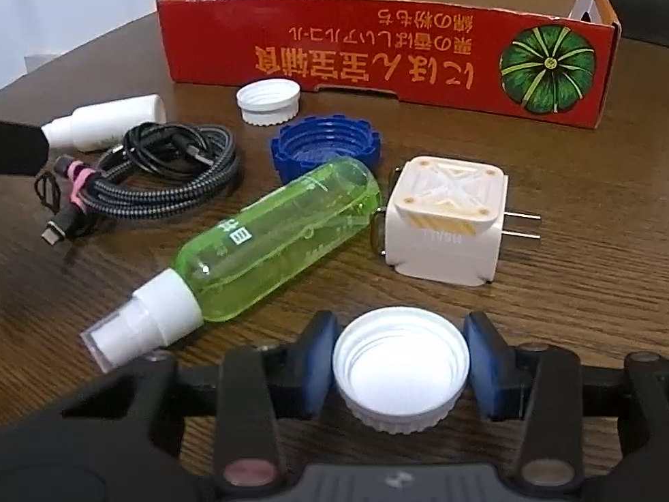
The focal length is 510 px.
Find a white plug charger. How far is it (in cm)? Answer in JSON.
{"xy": [445, 224], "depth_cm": 17.8}
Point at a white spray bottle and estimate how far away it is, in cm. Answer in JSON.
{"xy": [104, 121], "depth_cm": 26.5}
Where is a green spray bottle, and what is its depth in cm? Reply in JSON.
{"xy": [278, 241], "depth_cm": 17.4}
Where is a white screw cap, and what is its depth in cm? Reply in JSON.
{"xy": [402, 360], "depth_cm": 12.6}
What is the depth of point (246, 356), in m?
0.090
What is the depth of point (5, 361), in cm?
14.6
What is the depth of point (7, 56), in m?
1.062
